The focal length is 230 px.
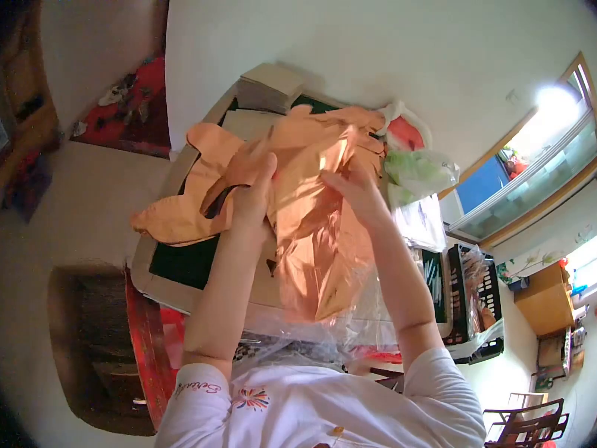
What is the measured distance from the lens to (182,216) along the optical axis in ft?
1.57

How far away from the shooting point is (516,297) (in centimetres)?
203.1

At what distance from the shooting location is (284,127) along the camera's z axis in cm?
33.8

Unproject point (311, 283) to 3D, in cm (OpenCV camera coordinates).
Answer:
(2.2, 9.9, 37.3)

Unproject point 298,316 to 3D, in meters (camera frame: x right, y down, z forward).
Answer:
(-0.002, 0.164, 0.383)

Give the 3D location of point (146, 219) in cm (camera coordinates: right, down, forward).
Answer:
(-34.7, -0.9, 43.9)

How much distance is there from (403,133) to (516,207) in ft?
5.20

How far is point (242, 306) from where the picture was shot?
0.996 ft

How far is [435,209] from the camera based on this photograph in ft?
2.64

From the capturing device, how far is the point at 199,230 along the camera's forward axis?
47.7 cm

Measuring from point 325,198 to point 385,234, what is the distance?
4.18 inches

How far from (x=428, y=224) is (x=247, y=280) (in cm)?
67.0

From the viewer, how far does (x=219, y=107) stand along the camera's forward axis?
67.9cm

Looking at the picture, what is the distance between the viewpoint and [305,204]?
323 millimetres

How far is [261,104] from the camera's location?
71.4 centimetres
